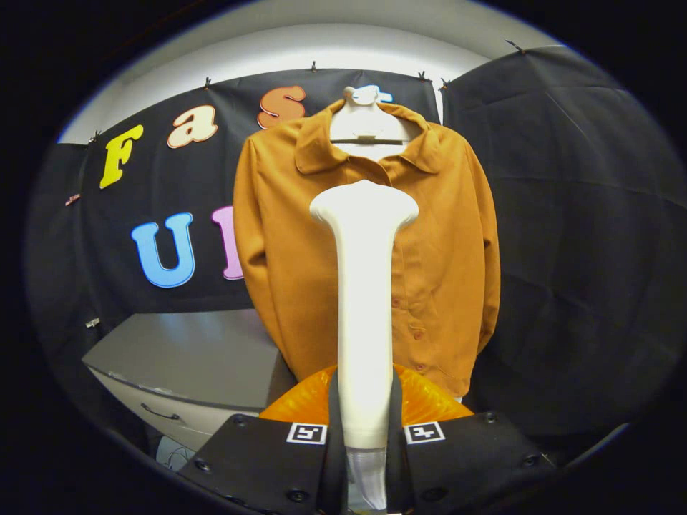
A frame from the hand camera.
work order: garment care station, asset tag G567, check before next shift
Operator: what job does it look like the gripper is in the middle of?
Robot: steaming a hanging shirt
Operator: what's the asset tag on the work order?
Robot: G567
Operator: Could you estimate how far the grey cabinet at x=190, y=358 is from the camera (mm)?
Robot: 305
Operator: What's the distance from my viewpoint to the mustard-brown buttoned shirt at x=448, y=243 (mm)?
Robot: 351
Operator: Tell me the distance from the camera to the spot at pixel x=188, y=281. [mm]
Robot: 805
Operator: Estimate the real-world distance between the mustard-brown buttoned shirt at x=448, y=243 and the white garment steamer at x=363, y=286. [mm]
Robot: 277
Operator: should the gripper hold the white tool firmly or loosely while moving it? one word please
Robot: firmly
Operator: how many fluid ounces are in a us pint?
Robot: there are 16 us fluid ounces in a us pint.
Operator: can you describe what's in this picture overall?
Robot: a mustard-brown collared shirt hangs in front of black cloth with colorful cutout letters on it. a gripper in the foreground is holding a white handheld tool upright, and there's a low grey-topped cabinet off to the left.
